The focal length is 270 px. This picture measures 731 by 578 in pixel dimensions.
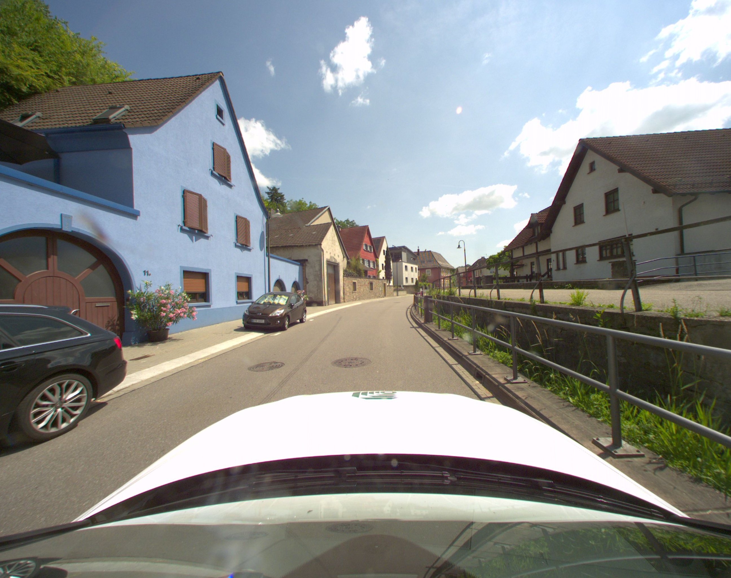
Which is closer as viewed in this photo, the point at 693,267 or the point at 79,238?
the point at 79,238

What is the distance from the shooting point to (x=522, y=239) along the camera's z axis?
26.6 meters

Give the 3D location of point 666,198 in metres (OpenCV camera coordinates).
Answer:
(13.70, -4.07, 12.68)

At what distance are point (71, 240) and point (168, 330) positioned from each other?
131 inches

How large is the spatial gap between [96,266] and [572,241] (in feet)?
82.2

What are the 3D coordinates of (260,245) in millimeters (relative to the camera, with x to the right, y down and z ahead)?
(-6717, -2535, 16618)

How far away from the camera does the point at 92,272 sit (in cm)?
846

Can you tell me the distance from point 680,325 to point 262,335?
9.97 metres

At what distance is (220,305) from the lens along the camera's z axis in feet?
41.2

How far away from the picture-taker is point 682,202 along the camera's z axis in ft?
40.5

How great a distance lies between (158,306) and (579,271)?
23.1 m

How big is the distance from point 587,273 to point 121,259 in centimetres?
2349

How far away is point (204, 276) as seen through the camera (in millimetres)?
11711

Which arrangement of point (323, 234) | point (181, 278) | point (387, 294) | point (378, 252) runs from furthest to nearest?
point (378, 252), point (387, 294), point (323, 234), point (181, 278)

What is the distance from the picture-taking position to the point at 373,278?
128 ft

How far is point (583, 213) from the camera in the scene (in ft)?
60.4

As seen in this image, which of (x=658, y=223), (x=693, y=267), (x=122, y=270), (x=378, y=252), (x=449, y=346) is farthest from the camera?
(x=378, y=252)

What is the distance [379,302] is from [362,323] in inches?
764

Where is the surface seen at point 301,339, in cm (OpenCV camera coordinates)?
(-217, 163, 860)

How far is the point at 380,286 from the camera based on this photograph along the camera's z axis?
136 feet

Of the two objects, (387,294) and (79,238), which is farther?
(387,294)

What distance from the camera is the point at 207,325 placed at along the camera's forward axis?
454 inches
